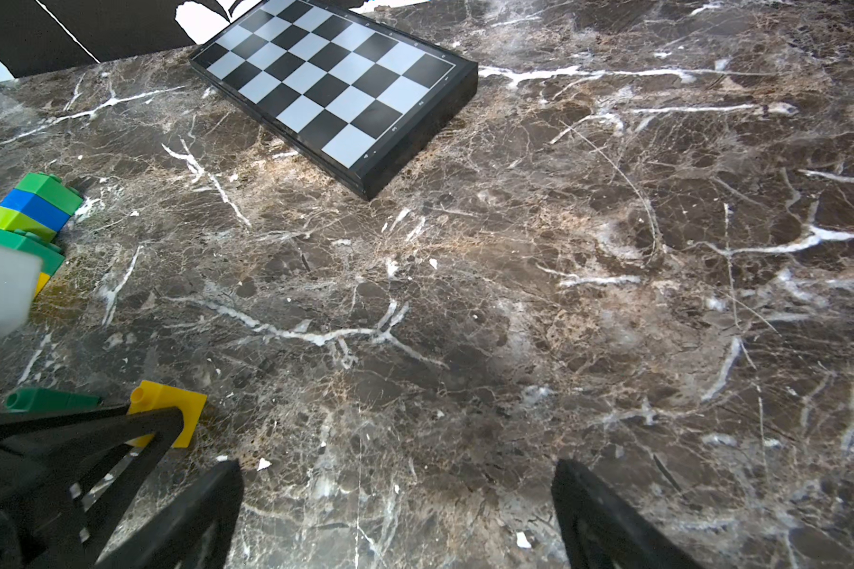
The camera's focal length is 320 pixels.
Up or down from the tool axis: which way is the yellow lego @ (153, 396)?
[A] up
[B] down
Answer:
[B] down
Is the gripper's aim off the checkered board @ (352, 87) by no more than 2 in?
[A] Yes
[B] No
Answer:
[B] No
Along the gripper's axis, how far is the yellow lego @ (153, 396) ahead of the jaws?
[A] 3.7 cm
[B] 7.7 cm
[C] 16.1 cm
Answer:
[B] 7.7 cm
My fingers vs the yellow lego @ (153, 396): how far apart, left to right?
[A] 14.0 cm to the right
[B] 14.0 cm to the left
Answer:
[B] 14.0 cm to the left
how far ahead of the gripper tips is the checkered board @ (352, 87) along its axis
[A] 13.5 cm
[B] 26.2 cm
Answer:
[B] 26.2 cm
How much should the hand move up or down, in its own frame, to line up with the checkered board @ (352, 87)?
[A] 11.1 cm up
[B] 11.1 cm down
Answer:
[A] 11.1 cm up
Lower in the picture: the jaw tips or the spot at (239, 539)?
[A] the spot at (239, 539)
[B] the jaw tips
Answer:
[A] the spot at (239, 539)
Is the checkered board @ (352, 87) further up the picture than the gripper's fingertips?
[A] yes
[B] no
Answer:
[A] yes
